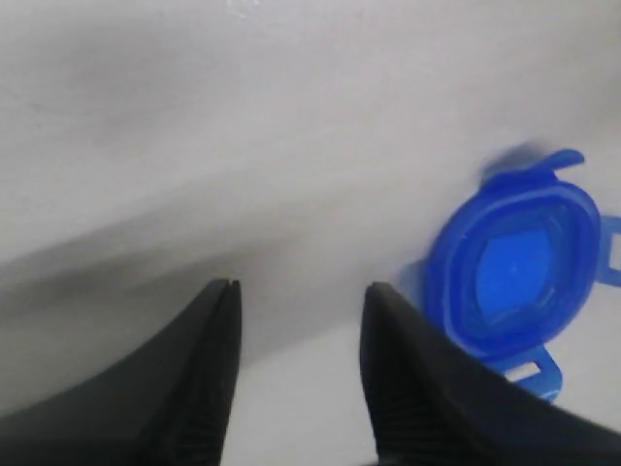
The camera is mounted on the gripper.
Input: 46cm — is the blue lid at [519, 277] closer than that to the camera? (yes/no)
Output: yes
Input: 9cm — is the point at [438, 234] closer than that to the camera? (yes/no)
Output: no
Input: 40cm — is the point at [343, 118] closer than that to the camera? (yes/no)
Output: yes
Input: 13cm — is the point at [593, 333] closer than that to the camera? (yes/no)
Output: no
